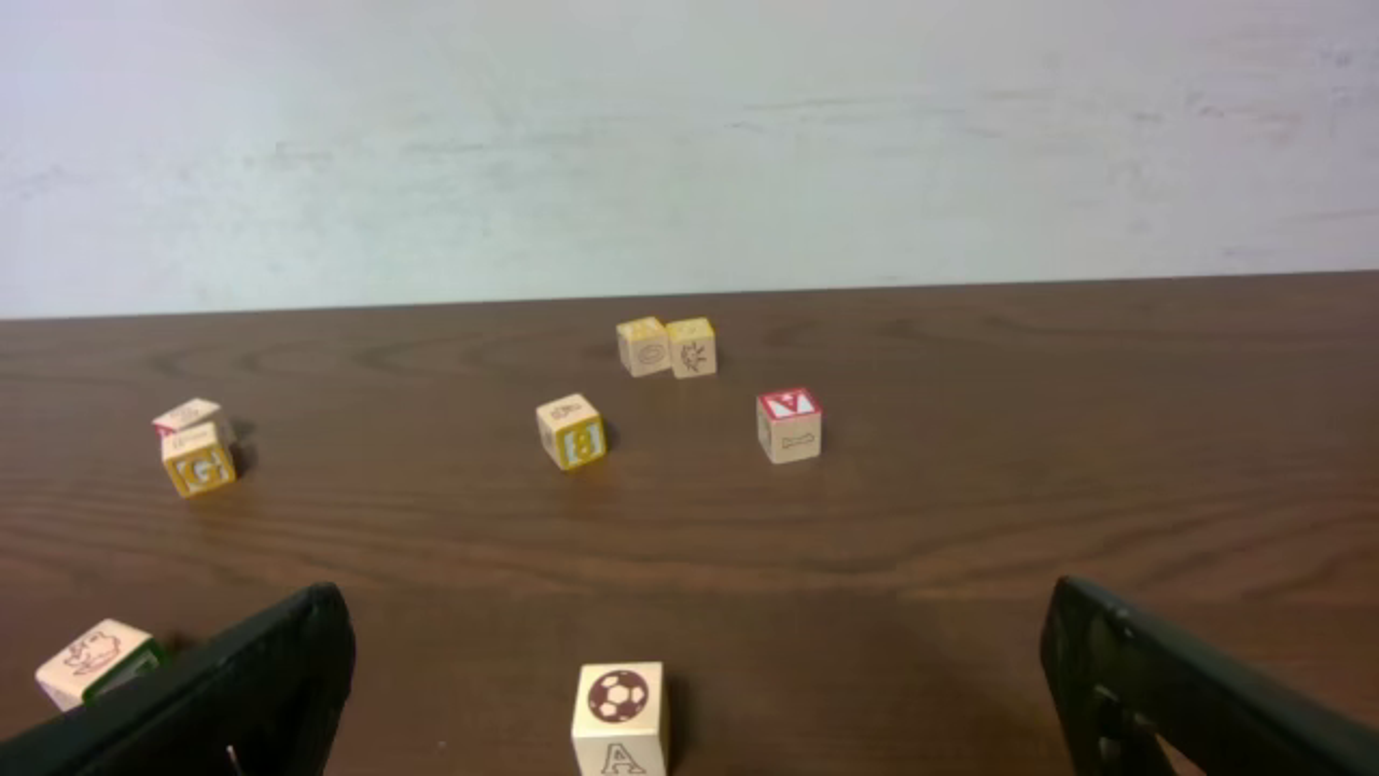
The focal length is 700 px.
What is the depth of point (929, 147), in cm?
52.4
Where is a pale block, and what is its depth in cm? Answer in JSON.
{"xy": [787, 408], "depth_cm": 38.6}
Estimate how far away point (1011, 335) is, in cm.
50.3
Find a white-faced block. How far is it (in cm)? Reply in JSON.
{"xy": [619, 733], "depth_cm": 23.2}
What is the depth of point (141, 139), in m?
0.601
